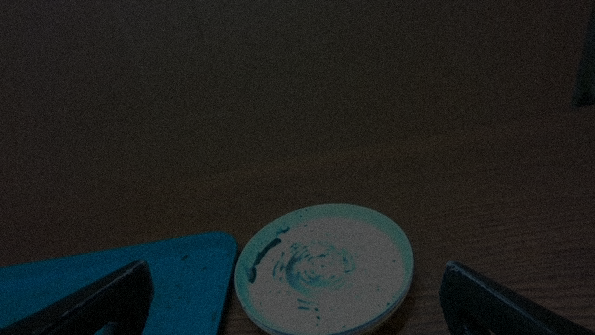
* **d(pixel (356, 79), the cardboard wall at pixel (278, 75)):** 144 mm
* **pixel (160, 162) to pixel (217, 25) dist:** 313 mm
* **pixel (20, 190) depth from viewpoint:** 703 mm
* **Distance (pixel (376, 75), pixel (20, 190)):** 837 mm
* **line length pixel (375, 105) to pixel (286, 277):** 376 mm
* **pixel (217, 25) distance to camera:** 526 mm
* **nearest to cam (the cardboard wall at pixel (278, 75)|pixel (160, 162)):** the cardboard wall at pixel (278, 75)
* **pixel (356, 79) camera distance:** 551 mm
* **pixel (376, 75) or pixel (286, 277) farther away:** pixel (376, 75)
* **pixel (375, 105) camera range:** 570 mm
